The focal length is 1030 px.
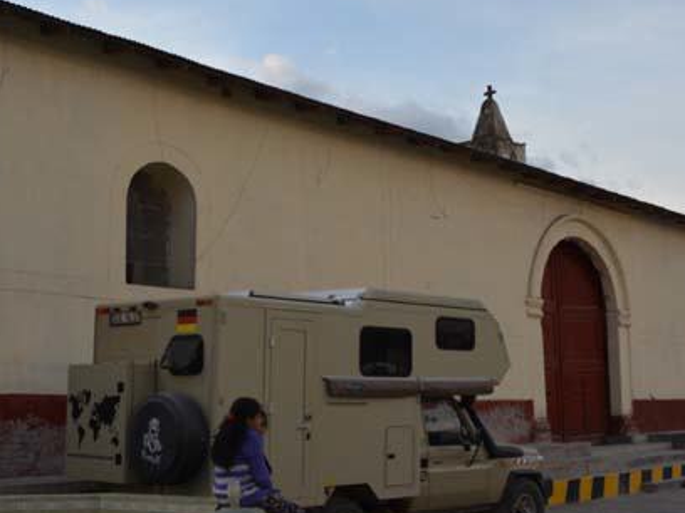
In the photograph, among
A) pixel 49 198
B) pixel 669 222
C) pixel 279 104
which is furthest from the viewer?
pixel 669 222

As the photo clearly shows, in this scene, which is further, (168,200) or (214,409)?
(168,200)

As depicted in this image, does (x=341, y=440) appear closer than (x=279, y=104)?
Yes

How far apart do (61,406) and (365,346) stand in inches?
145

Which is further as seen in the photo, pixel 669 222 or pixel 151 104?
pixel 669 222

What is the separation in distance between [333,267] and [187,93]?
3289mm

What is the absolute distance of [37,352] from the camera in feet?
37.1

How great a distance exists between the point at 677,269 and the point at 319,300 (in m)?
15.5

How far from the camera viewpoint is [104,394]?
9250mm

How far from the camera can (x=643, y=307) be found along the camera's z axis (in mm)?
21571

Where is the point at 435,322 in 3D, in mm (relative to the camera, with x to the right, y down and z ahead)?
(958, 681, 10552)

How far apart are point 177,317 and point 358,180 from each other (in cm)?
679

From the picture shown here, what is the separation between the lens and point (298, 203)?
47.3ft

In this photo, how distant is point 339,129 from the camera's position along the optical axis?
15121 mm

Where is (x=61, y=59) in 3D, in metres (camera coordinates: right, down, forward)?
(-3.19, -2.25, 11.97)

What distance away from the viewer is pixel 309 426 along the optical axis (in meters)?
9.29

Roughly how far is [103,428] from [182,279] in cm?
402

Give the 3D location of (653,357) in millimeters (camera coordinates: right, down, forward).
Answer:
(6659, 2178, 21669)

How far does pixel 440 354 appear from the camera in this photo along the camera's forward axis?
1055 centimetres

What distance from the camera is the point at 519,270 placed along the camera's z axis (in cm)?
1851

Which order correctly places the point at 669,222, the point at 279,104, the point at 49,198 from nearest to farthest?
1. the point at 49,198
2. the point at 279,104
3. the point at 669,222

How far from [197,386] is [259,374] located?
537 mm

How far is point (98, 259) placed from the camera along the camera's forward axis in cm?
1201
